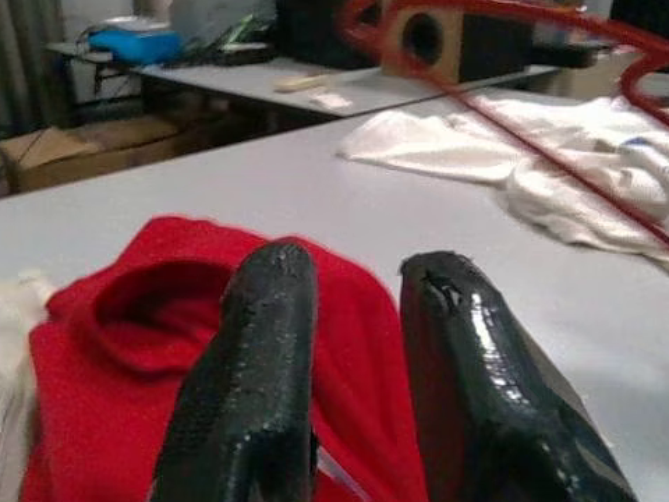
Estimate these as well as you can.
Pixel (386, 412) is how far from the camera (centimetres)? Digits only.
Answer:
22.2
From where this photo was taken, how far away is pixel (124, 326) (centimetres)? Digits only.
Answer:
22.8
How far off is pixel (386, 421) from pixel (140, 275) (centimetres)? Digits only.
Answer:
11.4
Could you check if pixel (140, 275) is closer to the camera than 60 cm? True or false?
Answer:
True
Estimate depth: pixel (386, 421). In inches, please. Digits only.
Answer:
8.6
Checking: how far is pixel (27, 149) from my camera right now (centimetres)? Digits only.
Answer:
112.6
